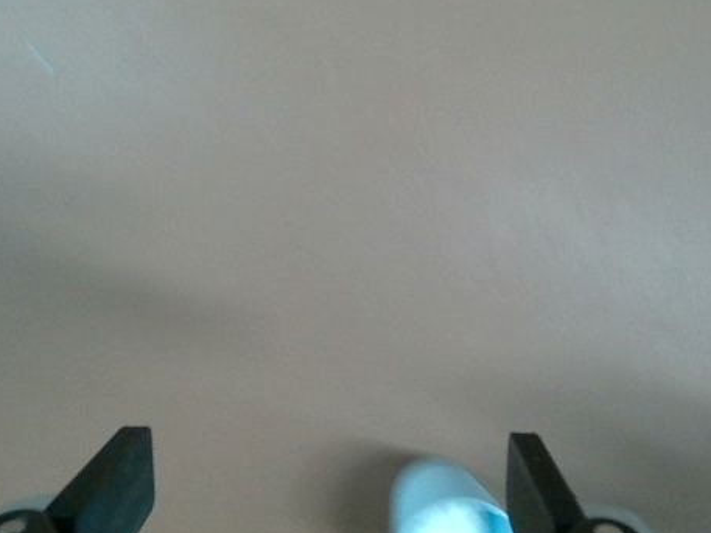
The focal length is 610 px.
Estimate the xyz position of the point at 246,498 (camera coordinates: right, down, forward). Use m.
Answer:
(-0.073, 0.155, 0.414)

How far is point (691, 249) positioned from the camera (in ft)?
1.34

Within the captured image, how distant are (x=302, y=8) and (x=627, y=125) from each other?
9.10 inches

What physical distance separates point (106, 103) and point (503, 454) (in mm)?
352

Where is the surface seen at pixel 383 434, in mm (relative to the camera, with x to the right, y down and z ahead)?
(19, 113, 413)

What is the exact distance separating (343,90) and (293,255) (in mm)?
113

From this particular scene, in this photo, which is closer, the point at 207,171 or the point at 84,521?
the point at 84,521

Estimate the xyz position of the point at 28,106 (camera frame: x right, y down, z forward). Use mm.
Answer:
(-209, -103, 384)

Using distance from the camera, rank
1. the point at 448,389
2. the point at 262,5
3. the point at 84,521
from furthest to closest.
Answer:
the point at 448,389 → the point at 262,5 → the point at 84,521

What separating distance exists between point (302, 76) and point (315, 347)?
17.8cm

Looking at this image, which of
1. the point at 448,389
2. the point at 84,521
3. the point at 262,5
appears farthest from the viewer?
the point at 448,389

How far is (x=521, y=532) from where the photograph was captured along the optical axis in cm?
13.7

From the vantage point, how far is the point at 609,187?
403 mm

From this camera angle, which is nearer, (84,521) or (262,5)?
(84,521)

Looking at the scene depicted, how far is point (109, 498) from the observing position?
0.424 ft

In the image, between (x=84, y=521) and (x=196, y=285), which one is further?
(x=196, y=285)

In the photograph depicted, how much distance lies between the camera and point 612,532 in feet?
0.35

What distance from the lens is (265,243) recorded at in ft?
1.30

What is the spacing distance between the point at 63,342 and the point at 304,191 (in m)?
0.19

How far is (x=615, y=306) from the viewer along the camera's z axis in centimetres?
41.1

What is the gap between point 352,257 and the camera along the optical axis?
0.40m

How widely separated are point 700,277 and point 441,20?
25.1 centimetres

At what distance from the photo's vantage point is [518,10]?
0.39 m
